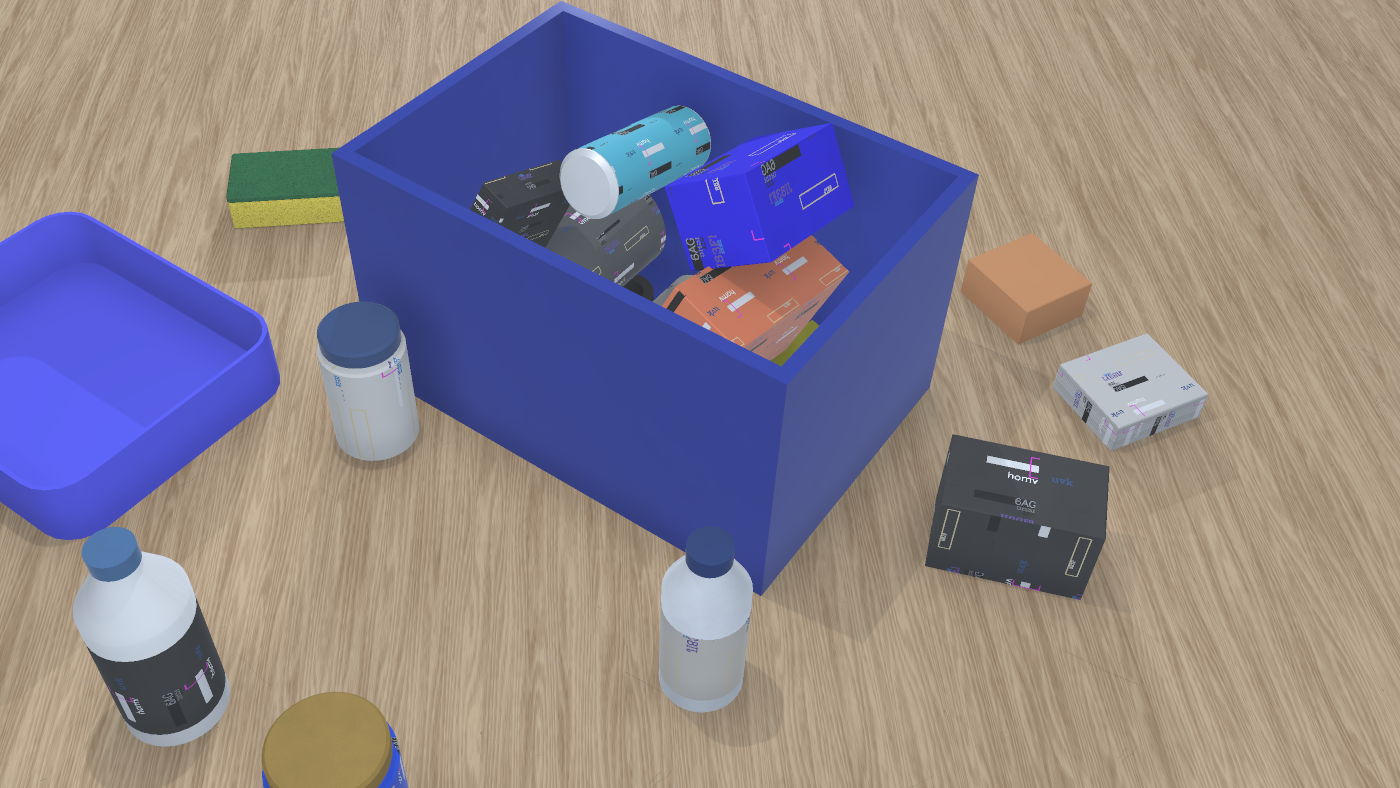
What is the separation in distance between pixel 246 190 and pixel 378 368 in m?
0.333

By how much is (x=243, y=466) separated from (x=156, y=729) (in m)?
0.240

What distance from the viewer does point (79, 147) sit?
132.1 cm

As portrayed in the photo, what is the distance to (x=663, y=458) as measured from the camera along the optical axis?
0.959m

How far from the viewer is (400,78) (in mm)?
1422

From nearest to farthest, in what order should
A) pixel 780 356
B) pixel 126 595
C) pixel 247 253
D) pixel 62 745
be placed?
pixel 126 595, pixel 62 745, pixel 780 356, pixel 247 253

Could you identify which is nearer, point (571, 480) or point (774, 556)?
point (774, 556)

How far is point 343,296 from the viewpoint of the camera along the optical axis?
3.911 feet

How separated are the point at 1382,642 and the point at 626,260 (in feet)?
2.083

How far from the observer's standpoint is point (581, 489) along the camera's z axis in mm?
1049

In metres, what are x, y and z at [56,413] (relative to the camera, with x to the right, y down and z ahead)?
(-0.506, 0.015, 1.082)

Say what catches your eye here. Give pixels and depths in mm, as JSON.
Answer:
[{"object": "jar", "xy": [367, 380], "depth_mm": 995}]

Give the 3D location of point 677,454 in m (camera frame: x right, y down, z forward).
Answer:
(-0.015, 0.042, 0.946)

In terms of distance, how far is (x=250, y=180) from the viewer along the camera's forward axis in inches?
48.80

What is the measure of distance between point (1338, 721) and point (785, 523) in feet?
1.311

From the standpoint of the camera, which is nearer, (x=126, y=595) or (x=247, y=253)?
(x=126, y=595)

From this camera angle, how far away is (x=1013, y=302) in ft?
3.827

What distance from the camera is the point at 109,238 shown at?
3.810 feet
